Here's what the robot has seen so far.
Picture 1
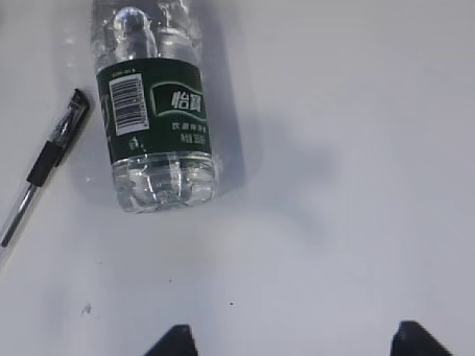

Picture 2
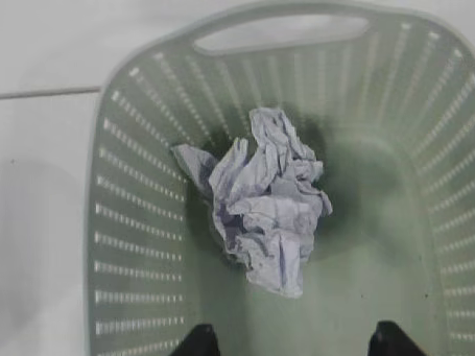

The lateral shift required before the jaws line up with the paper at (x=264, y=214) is 0.01 m left.
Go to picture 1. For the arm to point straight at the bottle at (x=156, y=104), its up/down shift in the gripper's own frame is 0.02 m up.
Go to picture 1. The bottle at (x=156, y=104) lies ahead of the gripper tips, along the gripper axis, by 0.19 m.
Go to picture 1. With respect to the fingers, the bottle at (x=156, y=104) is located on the left.
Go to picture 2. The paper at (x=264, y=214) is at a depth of 0.21 m.
